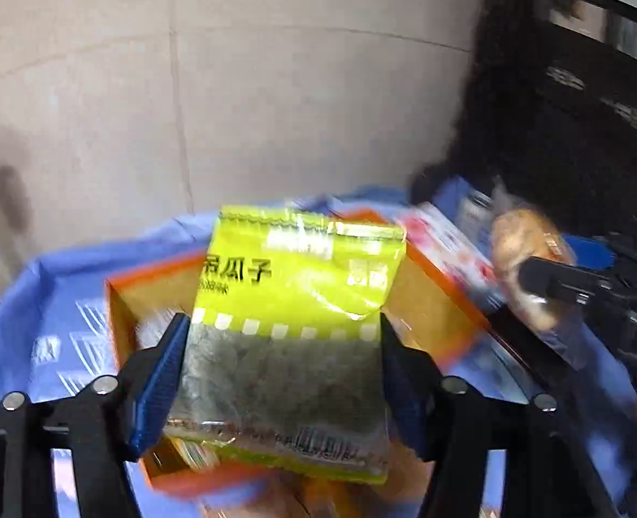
Query: nearer the camera? the surface at (432, 135) or the surface at (288, 481)
Result: surface at (288, 481)
Query: Given 100 cm, is the surface at (355, 164) nearer the camera than that?
Result: Yes
Query: How far do you reckon the surface at (329, 464) is from the surface at (432, 135)? Report lengths in centimeters. Number only.
Result: 64.4
